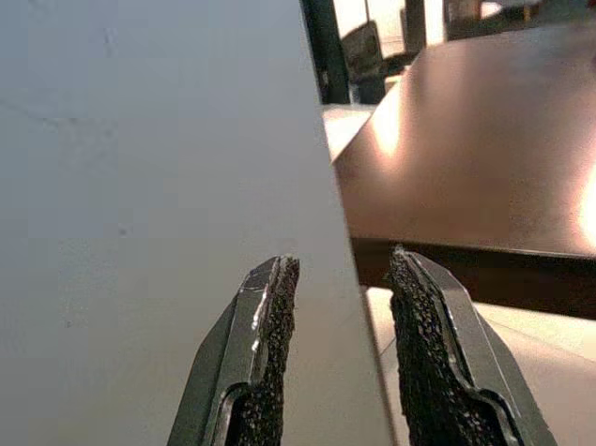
> Checking: how far is pixel (219, 26) from my camera right now?
It's roughly 20.3 cm from the lens.
> What's the camera depth reading for pixel (254, 389)?
It's roughly 6.9 cm from the lens.
> please estimate depth for pixel (384, 110)
59.0 cm or so.
